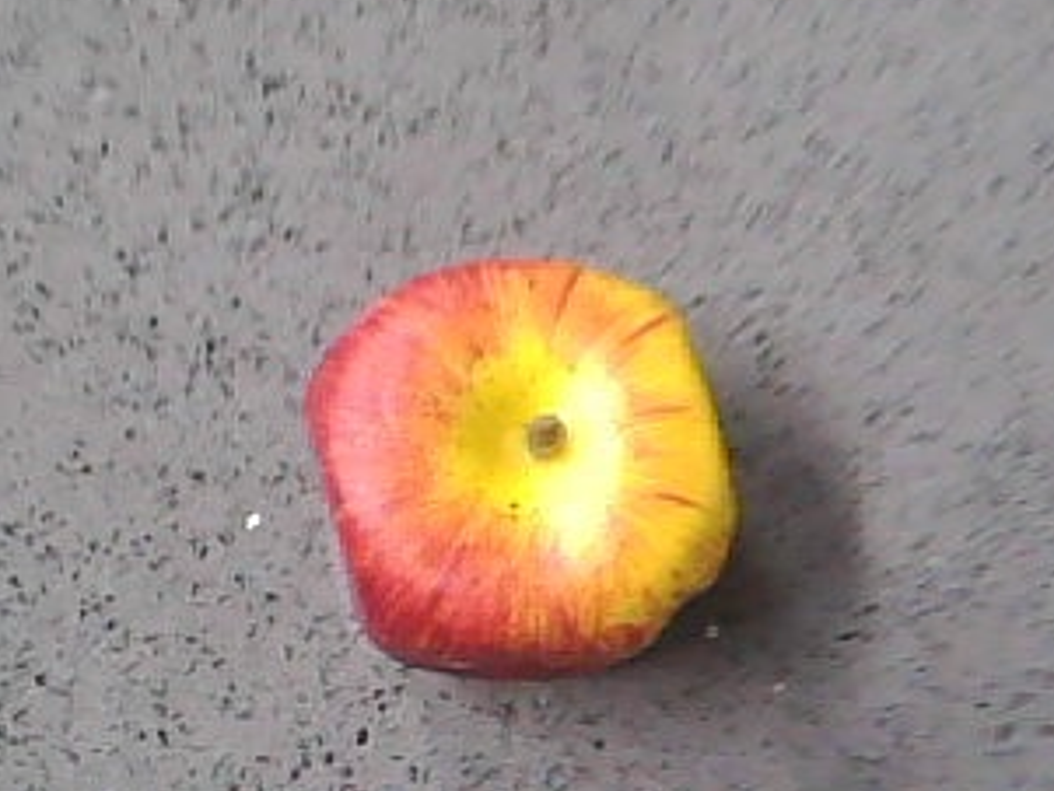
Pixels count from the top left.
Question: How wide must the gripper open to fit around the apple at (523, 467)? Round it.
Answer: 6 cm

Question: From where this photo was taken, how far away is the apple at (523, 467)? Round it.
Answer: 26 cm

